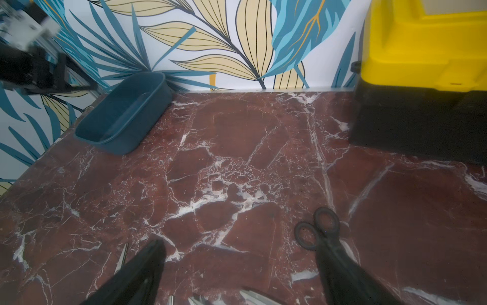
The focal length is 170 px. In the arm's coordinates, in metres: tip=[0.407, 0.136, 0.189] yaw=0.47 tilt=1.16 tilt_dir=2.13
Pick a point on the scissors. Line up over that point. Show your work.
Scissors: pixel (327, 234)
Spot straight below the gripper: (267, 278)
Gap right in the picture ≈ 0.086 m
Gap up in the picture ≈ 0.044 m
Picture right, in the arm's axes = (cos(yaw), sin(yaw)) = (cos(0.47), sin(0.47)) = (0.892, 0.453)
Picture up, in the arm's axes = (-sin(yaw), cos(yaw)) = (-0.453, 0.892)
Move = gap right × picture right + gap up × picture up = 0.086 × (0.892, 0.453) + 0.044 × (-0.453, 0.892) = (0.057, 0.078) m
Target = tip + move = (0.407, 0.136) + (0.057, 0.078) = (0.464, 0.214) m
Distance to move = √(0.057² + 0.078²) = 0.097 m
Lined up before the move (within 0.02 m)? 0.097 ≥ 0.02, so no
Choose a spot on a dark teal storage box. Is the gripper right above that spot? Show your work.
Dark teal storage box: pixel (120, 132)
Spot straight below the gripper: (267, 278)
Gap right in the picture ≈ -0.300 m
Gap up in the picture ≈ 0.251 m
Picture right, in the arm's axes = (cos(yaw), sin(yaw)) = (cos(0.47), sin(0.47)) = (0.892, 0.453)
Picture up, in the arm's axes = (-sin(yaw), cos(yaw)) = (-0.453, 0.892)
Move = gap right × picture right + gap up × picture up = -0.300 × (0.892, 0.453) + 0.251 × (-0.453, 0.892) = (-0.381, 0.088) m
Target = tip + move = (0.407, 0.136) + (-0.381, 0.088) = (0.026, 0.224) m
Distance to move = √((-0.381)² + 0.088²) = 0.391 m
Lined up (within 0.02 m)? 0.391 ≥ 0.02, so no
